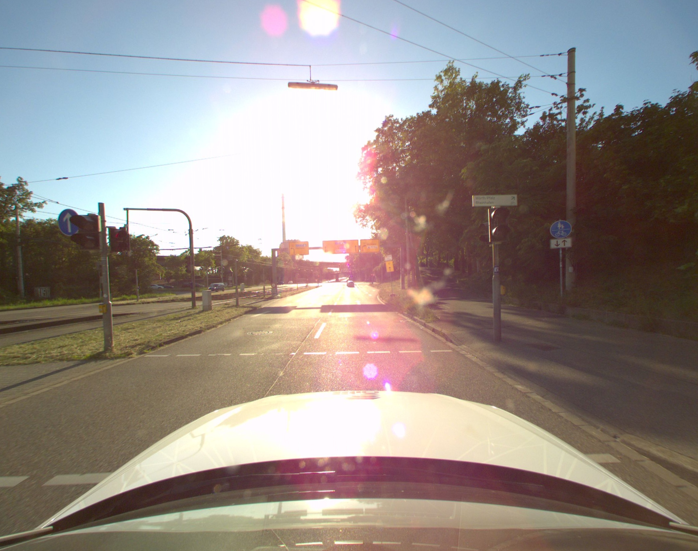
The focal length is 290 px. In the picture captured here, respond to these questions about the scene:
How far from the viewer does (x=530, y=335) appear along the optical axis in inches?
267

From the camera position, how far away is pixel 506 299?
1410 centimetres

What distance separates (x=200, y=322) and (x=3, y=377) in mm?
6105

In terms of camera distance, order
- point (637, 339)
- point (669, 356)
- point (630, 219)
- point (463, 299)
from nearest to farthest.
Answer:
point (669, 356) → point (637, 339) → point (630, 219) → point (463, 299)

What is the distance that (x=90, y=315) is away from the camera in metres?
17.8

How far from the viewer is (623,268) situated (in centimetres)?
1075

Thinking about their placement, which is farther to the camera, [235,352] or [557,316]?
[557,316]

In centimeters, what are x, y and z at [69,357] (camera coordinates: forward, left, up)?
(631, 607, -177)

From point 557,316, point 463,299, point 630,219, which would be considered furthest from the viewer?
point 463,299

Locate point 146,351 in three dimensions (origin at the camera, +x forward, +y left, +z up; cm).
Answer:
(670, 469, -174)

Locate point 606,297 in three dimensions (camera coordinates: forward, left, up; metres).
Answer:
(8.41, -7.56, -0.65)

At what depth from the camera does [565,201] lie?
453 inches

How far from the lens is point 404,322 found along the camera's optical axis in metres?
10.7

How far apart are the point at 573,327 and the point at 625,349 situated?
7.17ft

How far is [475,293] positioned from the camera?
22570 millimetres

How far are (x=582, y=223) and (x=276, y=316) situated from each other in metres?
13.2

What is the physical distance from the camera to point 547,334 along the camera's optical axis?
663 cm

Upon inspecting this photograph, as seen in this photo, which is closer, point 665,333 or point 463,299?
point 665,333

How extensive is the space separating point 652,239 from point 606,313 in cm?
677

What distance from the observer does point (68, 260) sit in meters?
41.9

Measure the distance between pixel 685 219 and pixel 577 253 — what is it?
9.92ft

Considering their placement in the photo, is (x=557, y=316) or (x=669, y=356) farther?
(x=557, y=316)

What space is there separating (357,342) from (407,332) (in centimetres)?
198
